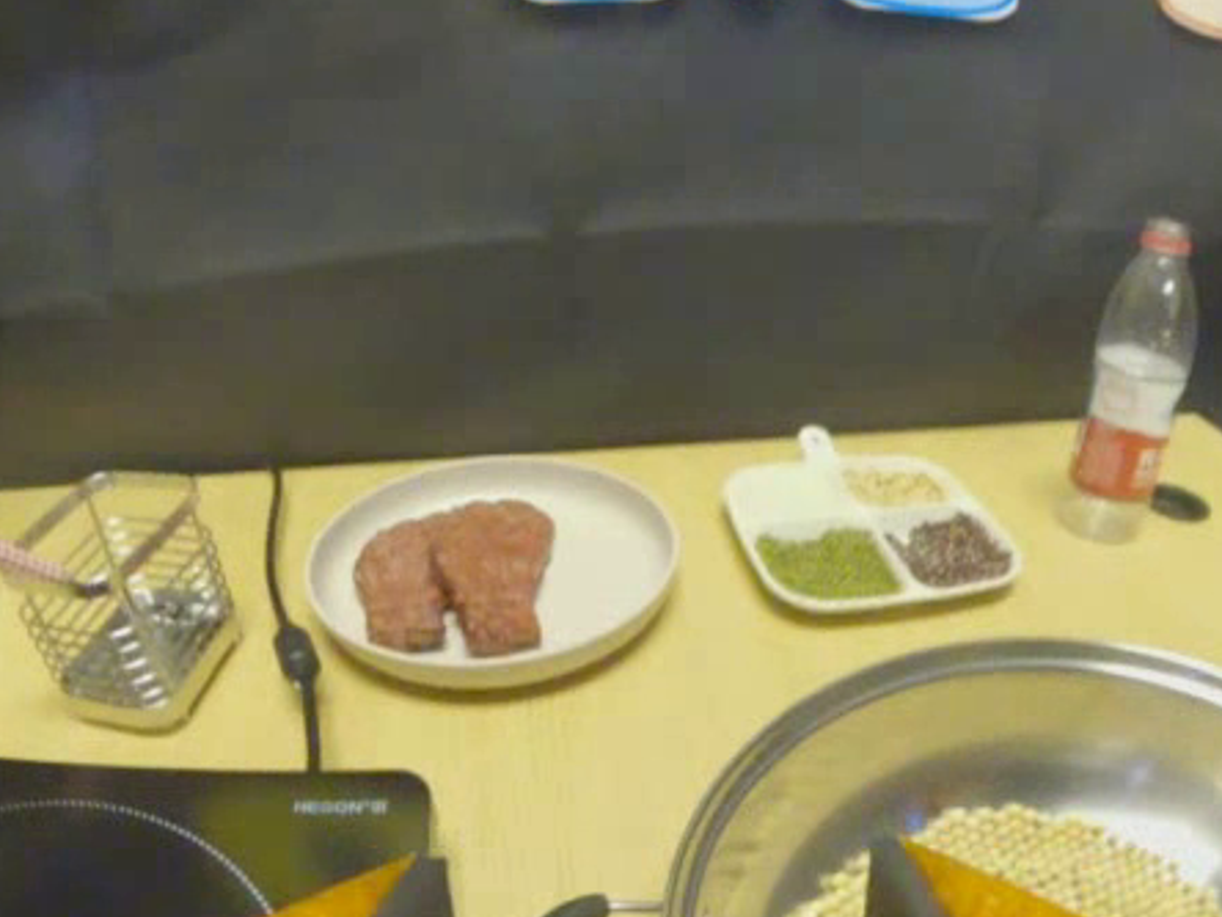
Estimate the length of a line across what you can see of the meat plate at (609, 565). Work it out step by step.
Real size ≈ 22.2 cm
Edges: (306, 574), (672, 574)
Size in the image = 672 - 306 = 366 px
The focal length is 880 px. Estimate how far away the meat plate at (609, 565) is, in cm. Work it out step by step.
Depth = focal length × real size / size in the image = 880 × 22.2 / 366 = 53.4 cm
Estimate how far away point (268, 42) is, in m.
0.48
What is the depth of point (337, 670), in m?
0.45
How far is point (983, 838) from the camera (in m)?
0.31
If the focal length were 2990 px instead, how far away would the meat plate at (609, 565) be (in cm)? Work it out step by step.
Depth = focal length × real size / size in the image = 2990 × 22.2 / 366 = 181.4 cm
